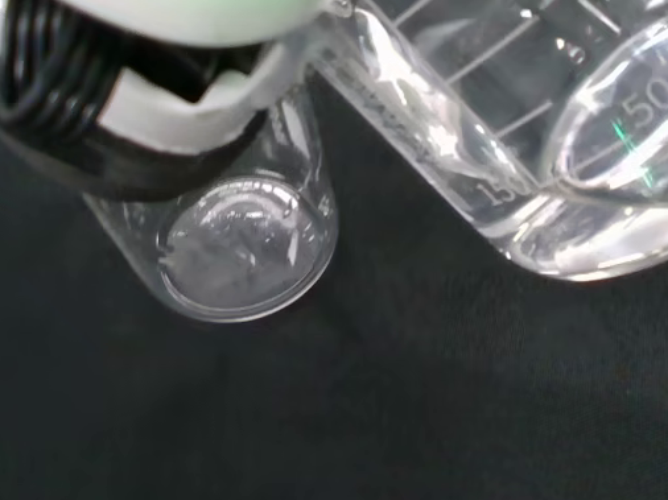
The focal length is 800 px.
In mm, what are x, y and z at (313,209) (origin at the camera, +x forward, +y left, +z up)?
(259, 7, 13)

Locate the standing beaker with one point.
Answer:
[242, 246]

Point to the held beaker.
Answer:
(593, 133)

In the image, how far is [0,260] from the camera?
0.872 ft

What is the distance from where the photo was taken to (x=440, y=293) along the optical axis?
236mm

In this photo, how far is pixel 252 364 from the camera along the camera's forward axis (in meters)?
0.232

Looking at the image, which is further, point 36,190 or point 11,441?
point 36,190

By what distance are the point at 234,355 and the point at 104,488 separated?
0.049m

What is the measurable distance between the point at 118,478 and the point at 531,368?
11.5cm

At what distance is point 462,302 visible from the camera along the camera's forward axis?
234mm

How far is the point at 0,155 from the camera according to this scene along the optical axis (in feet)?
0.960

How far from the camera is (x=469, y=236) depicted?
0.246m

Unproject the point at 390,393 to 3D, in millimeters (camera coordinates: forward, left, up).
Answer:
(222, -15, -40)

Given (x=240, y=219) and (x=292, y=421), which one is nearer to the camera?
(x=292, y=421)

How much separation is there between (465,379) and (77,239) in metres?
0.134

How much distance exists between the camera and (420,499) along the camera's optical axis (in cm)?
20.5

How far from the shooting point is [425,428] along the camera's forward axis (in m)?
0.215

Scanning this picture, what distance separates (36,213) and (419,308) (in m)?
0.134
